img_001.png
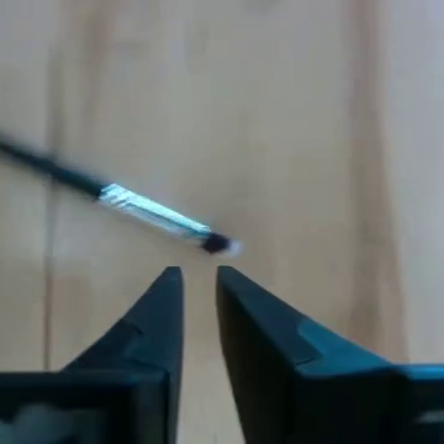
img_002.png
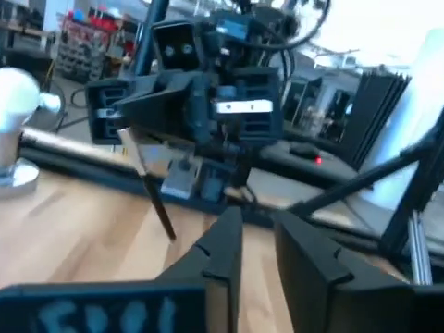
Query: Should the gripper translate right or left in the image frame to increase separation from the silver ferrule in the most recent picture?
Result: right
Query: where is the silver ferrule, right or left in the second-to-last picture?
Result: left
